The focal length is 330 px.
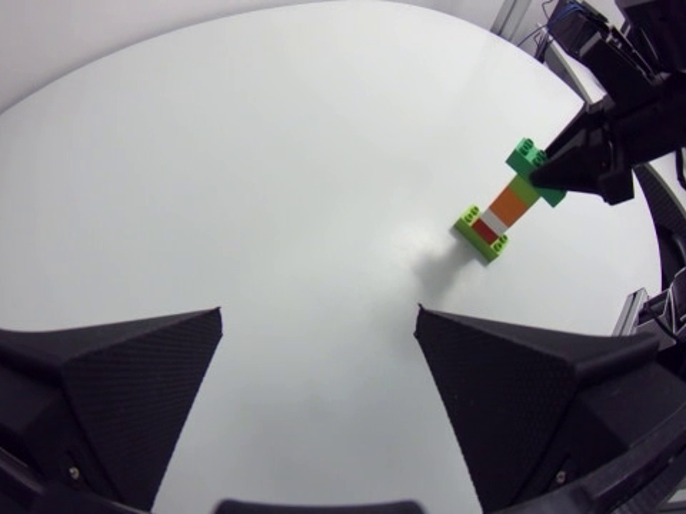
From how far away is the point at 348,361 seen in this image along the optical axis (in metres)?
0.28

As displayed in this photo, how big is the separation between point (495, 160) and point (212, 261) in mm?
406

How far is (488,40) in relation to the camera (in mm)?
663

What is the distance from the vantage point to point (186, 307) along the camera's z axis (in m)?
0.27

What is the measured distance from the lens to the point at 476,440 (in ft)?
0.25

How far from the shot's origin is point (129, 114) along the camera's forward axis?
344mm

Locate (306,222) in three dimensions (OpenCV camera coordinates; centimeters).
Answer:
(-3.7, -3.5, 32.7)

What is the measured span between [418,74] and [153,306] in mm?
527

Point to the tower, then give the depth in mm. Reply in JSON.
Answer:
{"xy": [505, 214], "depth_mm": 299}

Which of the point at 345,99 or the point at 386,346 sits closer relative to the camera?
the point at 386,346

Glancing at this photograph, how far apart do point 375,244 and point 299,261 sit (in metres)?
0.08

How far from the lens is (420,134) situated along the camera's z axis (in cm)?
41.8

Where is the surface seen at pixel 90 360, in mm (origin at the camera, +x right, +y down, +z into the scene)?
(-44, 20, 43)

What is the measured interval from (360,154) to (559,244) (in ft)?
1.01

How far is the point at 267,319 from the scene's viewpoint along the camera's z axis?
0.28 meters

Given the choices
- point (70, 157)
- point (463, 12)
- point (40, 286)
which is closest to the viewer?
point (40, 286)

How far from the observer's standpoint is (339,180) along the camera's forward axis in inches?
14.01

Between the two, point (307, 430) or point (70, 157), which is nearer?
point (307, 430)
